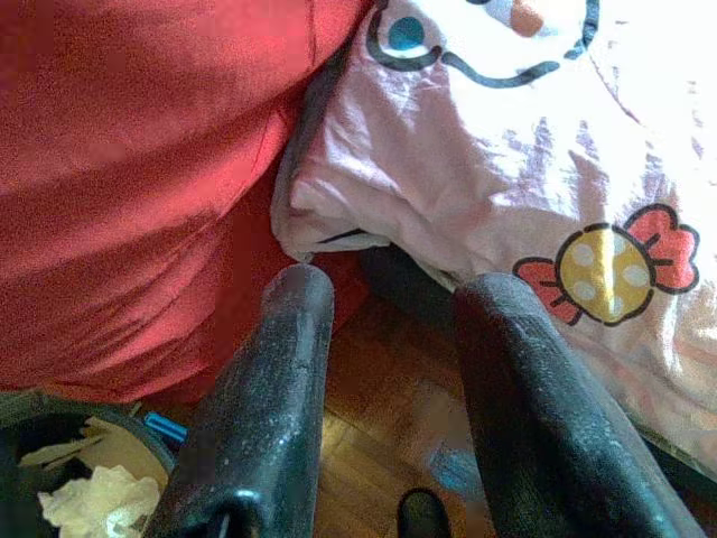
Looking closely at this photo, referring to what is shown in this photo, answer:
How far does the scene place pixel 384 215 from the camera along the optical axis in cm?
36.1

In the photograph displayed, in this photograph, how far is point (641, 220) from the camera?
0.937ft

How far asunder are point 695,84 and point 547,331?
32.8 cm

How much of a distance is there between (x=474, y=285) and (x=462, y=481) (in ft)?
2.103

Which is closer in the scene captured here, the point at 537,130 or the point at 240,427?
the point at 240,427

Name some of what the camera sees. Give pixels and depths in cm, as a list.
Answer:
- floor (371, 392): 70.0 cm

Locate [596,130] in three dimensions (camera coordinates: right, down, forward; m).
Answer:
(0.157, -0.091, 0.294)

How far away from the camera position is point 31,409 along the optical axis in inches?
17.17

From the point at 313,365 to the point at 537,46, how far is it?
325 mm

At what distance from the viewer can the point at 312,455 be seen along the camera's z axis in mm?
65

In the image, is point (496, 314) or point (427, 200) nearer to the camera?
point (496, 314)

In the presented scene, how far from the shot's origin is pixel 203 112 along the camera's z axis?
0.749ft

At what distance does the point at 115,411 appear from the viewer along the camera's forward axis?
0.435 meters

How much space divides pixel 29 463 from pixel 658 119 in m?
0.666

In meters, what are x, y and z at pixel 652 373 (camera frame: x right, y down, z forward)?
(0.205, 0.073, 0.310)

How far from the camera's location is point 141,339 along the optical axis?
0.375m

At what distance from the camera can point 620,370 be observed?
1.071ft

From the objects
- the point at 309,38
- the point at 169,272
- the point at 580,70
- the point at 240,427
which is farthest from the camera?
the point at 169,272
